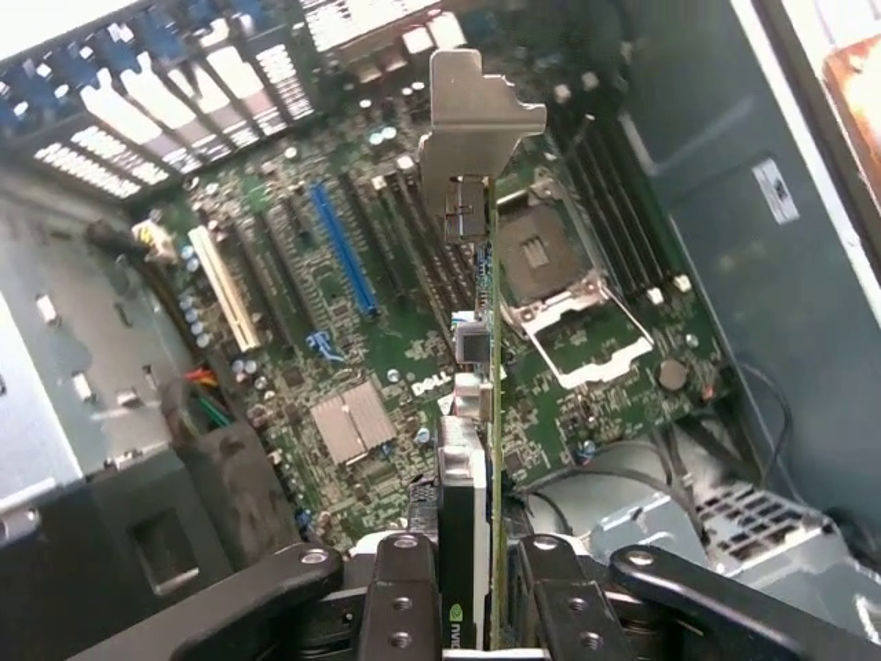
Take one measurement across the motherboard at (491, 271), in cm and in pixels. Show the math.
Physical size ≈ 30.7 cm
Edge pixels: (238, 390), (651, 197)
Size in the image = sqrt((651 - 238)^2 + (390 - 197)^2) = 456 px
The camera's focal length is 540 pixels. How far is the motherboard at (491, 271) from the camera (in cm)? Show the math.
Depth = focal length * physical size / size in the image = 540 * 30.7 / 456 = 36.4 cm
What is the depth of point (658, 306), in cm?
36.7
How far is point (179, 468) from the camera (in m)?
0.244
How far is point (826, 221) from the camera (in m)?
0.237
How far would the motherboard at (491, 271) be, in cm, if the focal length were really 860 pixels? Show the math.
Depth = focal length * physical size / size in the image = 860 * 30.7 / 456 = 57.9 cm
